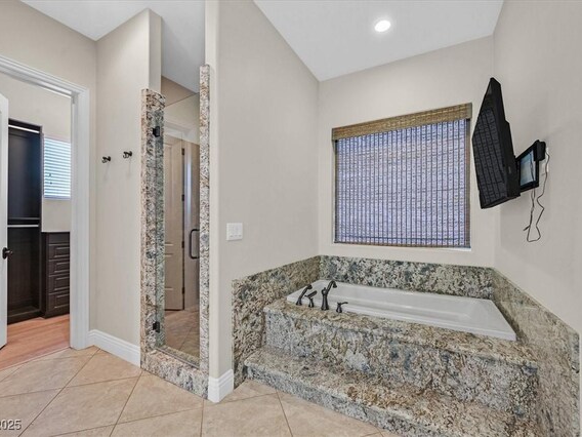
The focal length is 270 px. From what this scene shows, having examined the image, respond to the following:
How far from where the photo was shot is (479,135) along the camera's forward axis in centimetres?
176

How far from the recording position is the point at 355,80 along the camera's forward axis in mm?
2932

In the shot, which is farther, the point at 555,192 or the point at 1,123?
the point at 1,123

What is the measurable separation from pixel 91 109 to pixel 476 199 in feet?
11.8

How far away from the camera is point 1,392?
5.87ft

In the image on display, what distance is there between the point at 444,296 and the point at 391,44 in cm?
235

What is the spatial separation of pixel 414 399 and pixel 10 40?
3.73 meters

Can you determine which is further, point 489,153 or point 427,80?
point 427,80

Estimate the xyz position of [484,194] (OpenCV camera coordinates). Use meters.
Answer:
(1.34, -0.17, 1.86)

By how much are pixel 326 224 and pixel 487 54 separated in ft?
7.05

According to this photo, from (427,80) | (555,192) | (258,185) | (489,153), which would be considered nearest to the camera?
(555,192)

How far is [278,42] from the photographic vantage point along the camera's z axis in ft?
7.83

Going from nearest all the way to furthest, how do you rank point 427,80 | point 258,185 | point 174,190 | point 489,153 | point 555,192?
point 555,192, point 489,153, point 258,185, point 427,80, point 174,190

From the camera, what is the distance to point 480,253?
2412mm

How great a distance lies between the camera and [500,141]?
1441 mm

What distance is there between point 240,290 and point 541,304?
1.71m

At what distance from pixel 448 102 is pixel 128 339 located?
11.6 ft

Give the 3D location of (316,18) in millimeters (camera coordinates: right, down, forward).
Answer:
(206, -1636, 2199)

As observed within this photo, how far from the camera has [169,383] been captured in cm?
193

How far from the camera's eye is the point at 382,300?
263 centimetres

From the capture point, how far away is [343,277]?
9.74ft

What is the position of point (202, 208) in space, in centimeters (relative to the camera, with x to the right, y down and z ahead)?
(-59, -7, 179)

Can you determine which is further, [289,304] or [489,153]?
[289,304]
